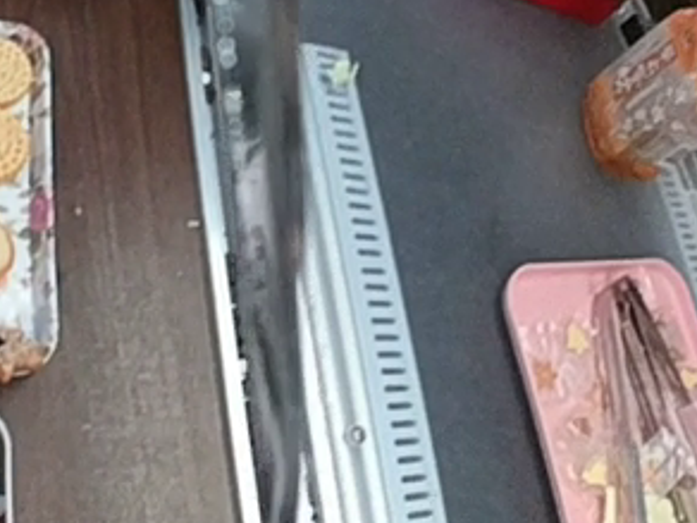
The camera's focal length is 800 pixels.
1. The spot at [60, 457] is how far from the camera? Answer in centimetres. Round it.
37 centimetres
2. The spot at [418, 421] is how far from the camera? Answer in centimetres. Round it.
48 centimetres
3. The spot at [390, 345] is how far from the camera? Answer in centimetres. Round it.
49 centimetres
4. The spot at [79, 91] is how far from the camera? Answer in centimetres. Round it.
45 centimetres
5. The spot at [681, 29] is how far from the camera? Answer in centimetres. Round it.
59 centimetres
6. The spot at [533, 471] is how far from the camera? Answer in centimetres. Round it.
51 centimetres
